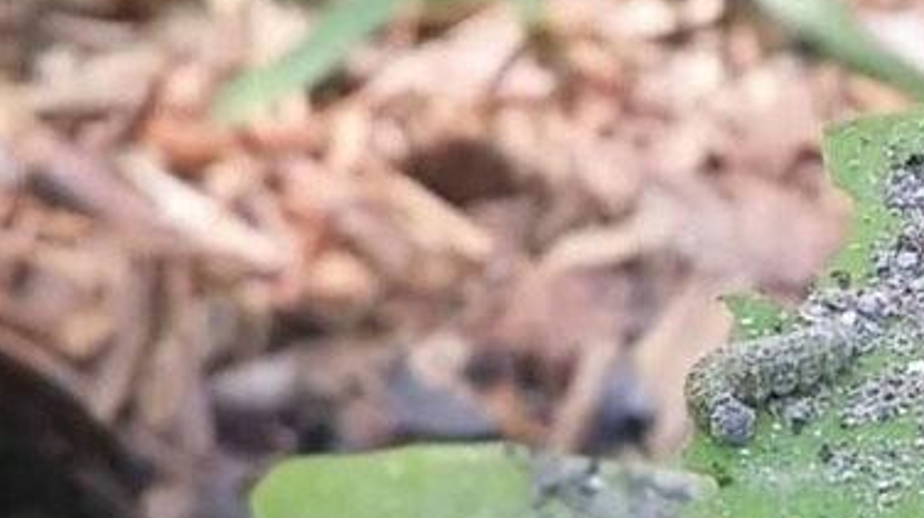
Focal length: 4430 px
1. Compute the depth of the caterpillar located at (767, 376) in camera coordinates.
Approx. 0.352 meters.
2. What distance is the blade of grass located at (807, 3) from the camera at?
Approx. 0.666 meters.
